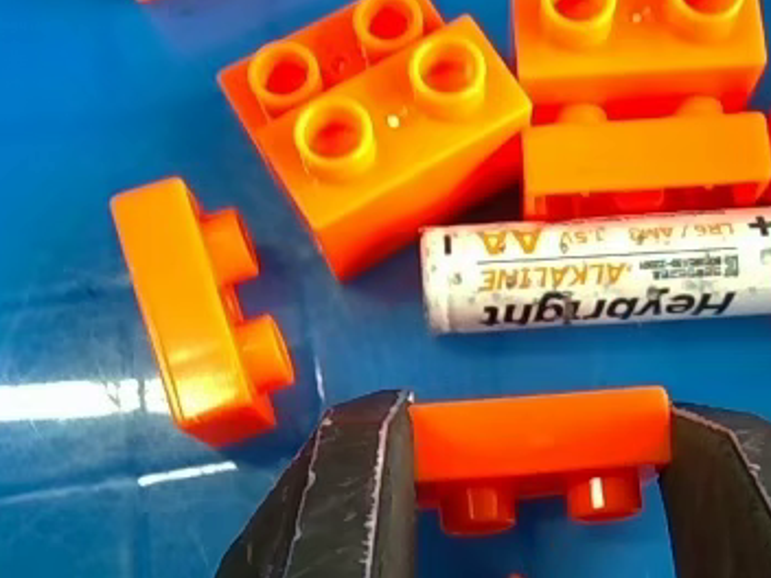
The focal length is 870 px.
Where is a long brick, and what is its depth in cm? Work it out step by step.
Position in the image: (649, 158)
Endpoints: (523, 169), (770, 150)
Size in pixels = sqrt((770 - 523)^2 + (169 - 150)^2) = 248 px
Physical size: about 3.0 cm
Distance = focal length * physical size / size in pixels = 870 * 3.0 / 248 = 10.5 cm
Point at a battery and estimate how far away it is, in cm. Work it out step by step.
Position in the image: (612, 270)
Endpoints: (608, 219), (614, 322)
Size in pixels = sqrt((614 - 608)^2 + (322 - 219)^2) = 103 px
Physical size: about 1.2 cm
Distance = focal length * physical size / size in pixels = 870 * 1.2 / 103 = 10.1 cm
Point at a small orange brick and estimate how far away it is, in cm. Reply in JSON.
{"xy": [544, 447], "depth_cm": 10.0}
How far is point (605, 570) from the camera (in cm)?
10.7
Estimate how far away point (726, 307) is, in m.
0.108
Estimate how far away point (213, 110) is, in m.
0.123
